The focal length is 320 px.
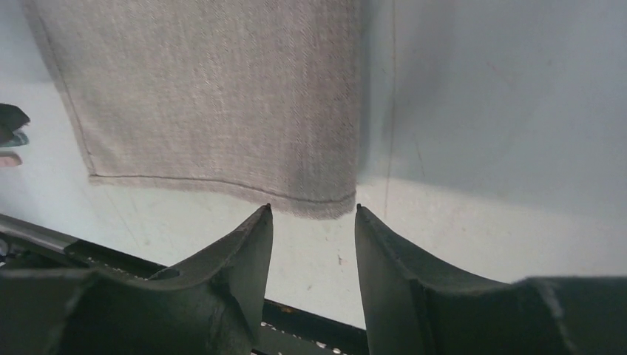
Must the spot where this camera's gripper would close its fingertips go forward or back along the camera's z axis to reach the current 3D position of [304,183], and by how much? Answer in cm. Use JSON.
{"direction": "forward", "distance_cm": 4.1}

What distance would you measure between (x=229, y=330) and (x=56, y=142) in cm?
31.7

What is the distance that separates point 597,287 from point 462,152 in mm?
123

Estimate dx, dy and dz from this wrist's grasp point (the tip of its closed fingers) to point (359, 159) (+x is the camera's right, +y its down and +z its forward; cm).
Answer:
(2.5, -2.7, 2.1)

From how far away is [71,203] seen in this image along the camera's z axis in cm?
32.9

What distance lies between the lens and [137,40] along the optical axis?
0.199 meters

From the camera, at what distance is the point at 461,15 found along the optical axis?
127mm

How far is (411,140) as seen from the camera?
15.5 centimetres

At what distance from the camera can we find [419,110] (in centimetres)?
14.8

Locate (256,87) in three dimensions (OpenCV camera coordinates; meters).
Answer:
(-0.033, -0.051, 0.179)

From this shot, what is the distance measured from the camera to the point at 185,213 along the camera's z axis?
0.253 m

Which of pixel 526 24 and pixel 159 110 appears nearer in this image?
pixel 526 24

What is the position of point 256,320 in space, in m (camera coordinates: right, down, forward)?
(-0.021, 0.050, 0.112)

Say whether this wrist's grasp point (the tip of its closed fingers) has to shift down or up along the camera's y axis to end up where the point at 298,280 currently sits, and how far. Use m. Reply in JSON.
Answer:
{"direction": "down", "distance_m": 0.057}

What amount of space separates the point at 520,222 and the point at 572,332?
0.139m

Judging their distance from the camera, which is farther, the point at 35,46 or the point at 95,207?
the point at 95,207

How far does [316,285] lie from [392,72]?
0.495 ft

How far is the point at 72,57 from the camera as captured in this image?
0.771 ft

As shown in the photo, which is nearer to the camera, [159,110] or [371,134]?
[371,134]

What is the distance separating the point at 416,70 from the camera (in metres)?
0.142

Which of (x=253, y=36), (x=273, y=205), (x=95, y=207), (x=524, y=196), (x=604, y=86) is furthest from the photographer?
(x=95, y=207)

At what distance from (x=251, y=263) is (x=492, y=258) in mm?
128

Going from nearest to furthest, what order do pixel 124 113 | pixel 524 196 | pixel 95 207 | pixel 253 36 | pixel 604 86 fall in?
pixel 604 86 → pixel 524 196 → pixel 253 36 → pixel 124 113 → pixel 95 207

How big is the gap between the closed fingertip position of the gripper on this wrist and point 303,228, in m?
0.061

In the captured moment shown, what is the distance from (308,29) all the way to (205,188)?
0.136m

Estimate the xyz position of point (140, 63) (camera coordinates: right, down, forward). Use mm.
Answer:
(-114, -74, 206)

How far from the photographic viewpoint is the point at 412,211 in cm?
17.0
